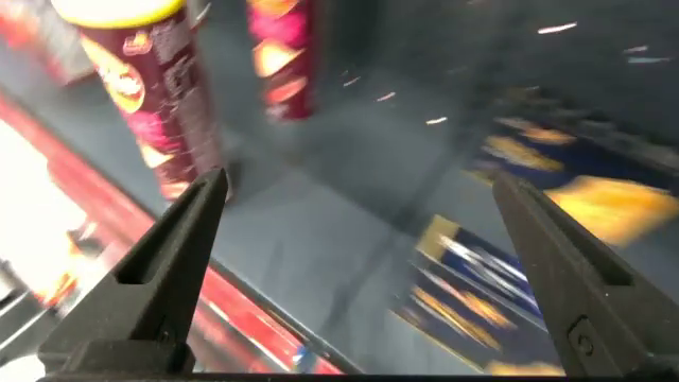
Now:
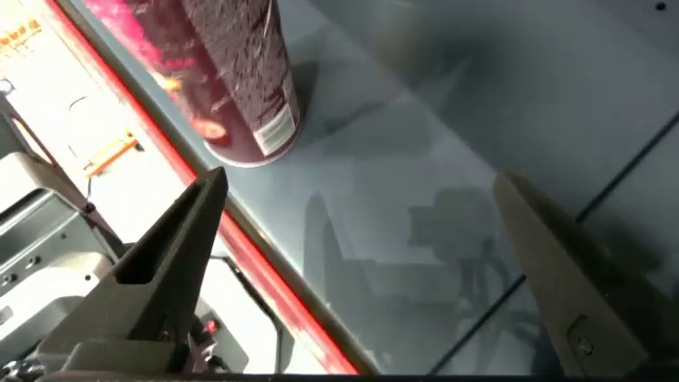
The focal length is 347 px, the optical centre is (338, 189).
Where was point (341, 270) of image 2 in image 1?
[266, 274]
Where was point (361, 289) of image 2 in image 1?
[281, 283]
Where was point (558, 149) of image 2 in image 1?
[392, 188]
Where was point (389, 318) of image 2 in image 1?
[301, 298]
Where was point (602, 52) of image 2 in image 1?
[408, 137]
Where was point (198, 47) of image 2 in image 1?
[177, 139]
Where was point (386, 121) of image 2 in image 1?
[287, 187]
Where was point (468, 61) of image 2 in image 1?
[333, 149]
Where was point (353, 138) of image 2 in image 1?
[267, 198]
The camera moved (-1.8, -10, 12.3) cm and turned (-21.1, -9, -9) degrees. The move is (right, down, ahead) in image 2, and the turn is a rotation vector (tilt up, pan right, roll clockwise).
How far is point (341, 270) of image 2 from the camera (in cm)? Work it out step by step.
Same point in image 1: (266, 274)
Lens distortion: small
With the camera's turn undone = (266, 274) rotated by (21.1, 9, 9) degrees = (321, 137)
Parallax in y = 137 - 270 = -133 px
Pixels from centre = 137 - 189 = -52 px
Depth = (focal length * move down - pixels from centre * move ahead) / parallax = (347 * (-10) - (-52) * 12.3) / (-133) = (-3470 - (-639.6)) / (-133) = -2830.4 / (-133) = 21.3 cm
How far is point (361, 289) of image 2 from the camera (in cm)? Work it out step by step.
Same point in image 1: (281, 283)
Lens distortion: small
With the camera's turn undone = (281, 283) rotated by (21.1, 9, 9) degrees = (334, 147)
Parallax in y = 147 - 289 = -142 px
Pixels from centre = 147 - 189 = -42 px
Depth = (focal length * move down - pixels from centre * move ahead) / parallax = (347 * (-10) - (-42) * 12.3) / (-142) = (-3470 - (-516.6)) / (-142) = -2953.4 / (-142) = 20.8 cm
